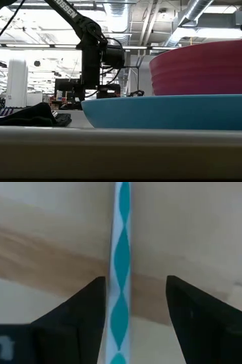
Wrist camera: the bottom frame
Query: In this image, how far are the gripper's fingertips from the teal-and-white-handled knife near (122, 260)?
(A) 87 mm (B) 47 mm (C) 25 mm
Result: C
